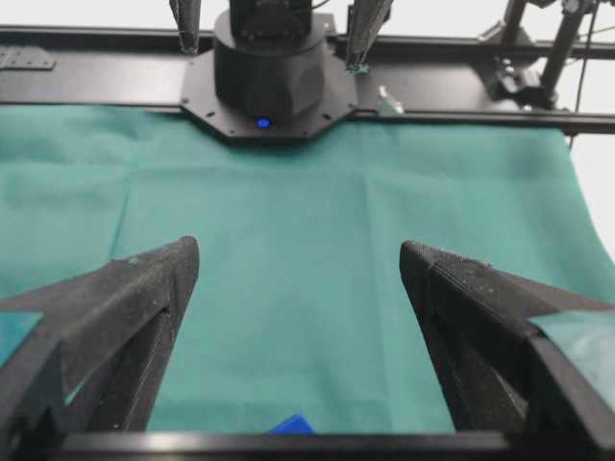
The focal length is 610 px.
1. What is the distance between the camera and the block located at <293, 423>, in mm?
Roughly 437 mm.
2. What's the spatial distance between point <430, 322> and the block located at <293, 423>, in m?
Roughly 0.318 m.
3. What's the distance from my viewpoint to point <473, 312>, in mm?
Roughly 113 mm.
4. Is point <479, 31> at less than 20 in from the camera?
No.
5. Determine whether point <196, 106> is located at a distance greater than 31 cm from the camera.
Yes.
